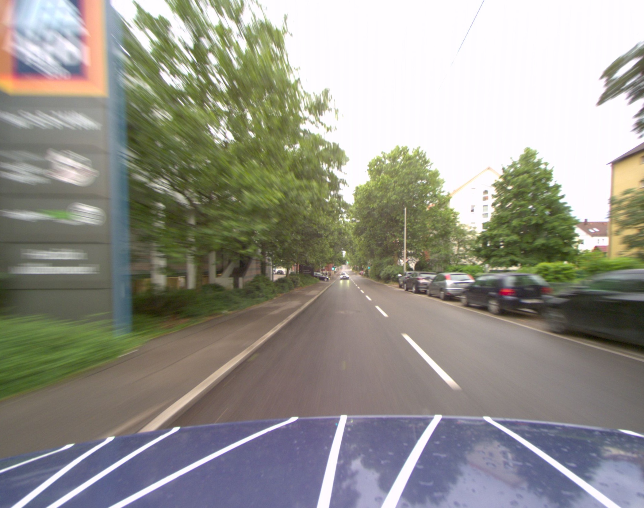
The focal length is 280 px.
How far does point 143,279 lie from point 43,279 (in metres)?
1.77

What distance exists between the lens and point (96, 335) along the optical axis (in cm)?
580

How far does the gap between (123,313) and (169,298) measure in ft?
6.48

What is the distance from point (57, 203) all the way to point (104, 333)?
2683 millimetres

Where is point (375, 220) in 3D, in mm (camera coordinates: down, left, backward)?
(-4548, -7538, -37983)

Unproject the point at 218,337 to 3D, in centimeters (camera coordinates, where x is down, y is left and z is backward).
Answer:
(211, 253, -705)

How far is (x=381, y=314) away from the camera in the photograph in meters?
10.6

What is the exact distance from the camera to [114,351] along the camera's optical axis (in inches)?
205

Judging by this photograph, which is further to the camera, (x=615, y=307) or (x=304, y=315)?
(x=304, y=315)

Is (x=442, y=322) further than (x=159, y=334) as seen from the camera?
Yes

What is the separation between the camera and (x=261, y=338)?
274 inches

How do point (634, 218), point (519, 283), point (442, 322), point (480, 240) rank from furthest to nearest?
point (480, 240), point (634, 218), point (519, 283), point (442, 322)

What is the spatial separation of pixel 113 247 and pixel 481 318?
1016 centimetres

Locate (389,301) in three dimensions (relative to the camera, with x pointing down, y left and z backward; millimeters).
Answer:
(2673, -3891, -15188)

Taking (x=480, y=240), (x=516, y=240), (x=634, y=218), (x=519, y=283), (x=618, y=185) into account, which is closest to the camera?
(x=519, y=283)

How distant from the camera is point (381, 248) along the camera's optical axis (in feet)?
141

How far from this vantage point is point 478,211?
1662 inches

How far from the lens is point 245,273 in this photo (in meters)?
27.6

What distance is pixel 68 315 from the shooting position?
5897mm

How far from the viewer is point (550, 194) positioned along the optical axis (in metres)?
23.7

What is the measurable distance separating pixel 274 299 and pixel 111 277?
11061 mm

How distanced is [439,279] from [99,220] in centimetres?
1447
